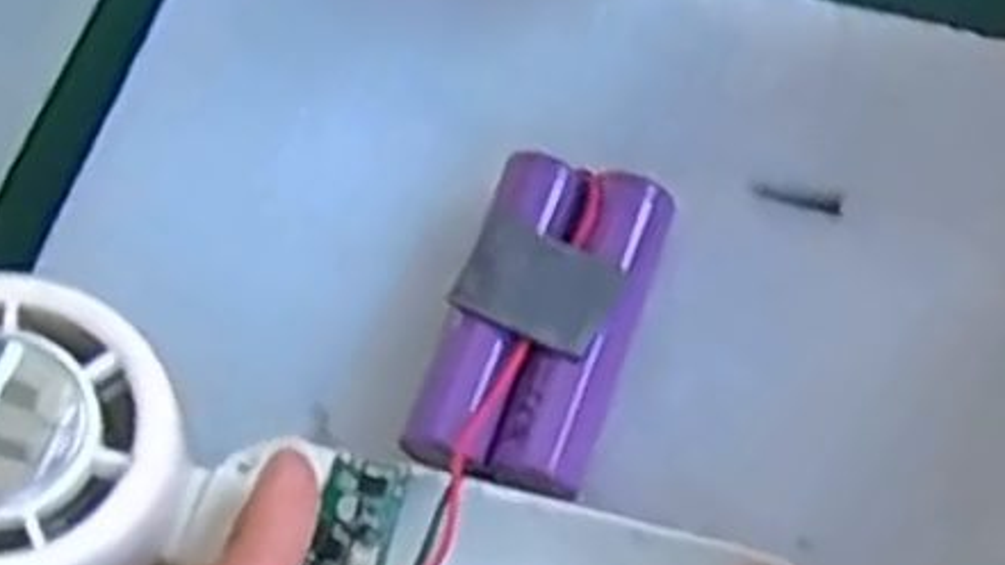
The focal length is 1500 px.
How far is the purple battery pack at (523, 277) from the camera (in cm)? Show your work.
Edges: (602, 170), (497, 482)
Real size: about 6.5 cm
Apparent size = sqrt((602 - 497)^2 + (482 - 170)^2) = 329 px
Depth = focal length * real size / apparent size = 1500 * 6.5 / 329 = 29.6 cm
